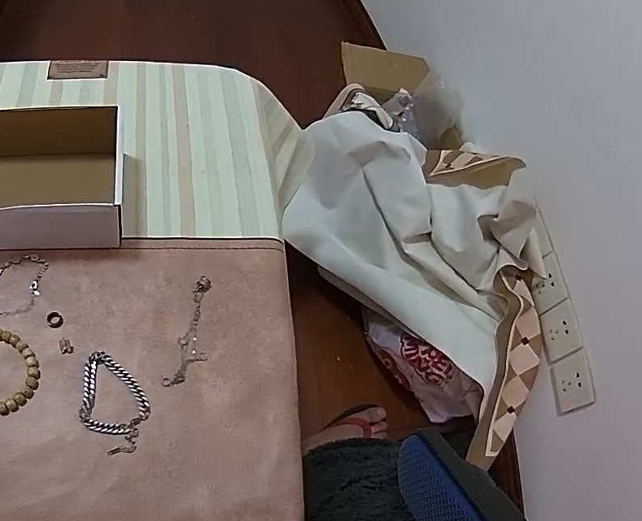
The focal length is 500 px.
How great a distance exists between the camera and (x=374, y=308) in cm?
88.6

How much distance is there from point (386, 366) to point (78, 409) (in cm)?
63.6

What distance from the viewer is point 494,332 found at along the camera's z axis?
831mm

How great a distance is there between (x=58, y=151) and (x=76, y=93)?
0.330 feet

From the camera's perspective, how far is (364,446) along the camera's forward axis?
0.490 m

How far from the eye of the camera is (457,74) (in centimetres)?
108.7

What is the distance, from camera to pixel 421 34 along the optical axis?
3.968 feet

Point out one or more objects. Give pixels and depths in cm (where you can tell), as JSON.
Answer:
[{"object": "disc bracelet", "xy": [8, 285]}, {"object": "thin chain", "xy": [191, 336]}, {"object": "open cardboard box", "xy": [31, 224], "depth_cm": 37.6}, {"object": "silver curb chain", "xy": [112, 395]}]

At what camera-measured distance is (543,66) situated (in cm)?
82.4

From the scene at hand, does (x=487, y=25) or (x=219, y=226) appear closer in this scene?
(x=219, y=226)

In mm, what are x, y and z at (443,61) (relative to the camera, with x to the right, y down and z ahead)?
(319, -474, 1132)

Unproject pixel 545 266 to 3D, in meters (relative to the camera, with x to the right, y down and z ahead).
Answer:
(0.415, 0.005, 0.852)

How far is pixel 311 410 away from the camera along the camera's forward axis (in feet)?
2.887

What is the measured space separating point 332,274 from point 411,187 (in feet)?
0.704

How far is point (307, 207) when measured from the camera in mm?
986

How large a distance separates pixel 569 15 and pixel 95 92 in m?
0.787

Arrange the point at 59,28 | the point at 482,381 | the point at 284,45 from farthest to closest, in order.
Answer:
1. the point at 284,45
2. the point at 59,28
3. the point at 482,381

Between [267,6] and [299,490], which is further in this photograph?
[267,6]
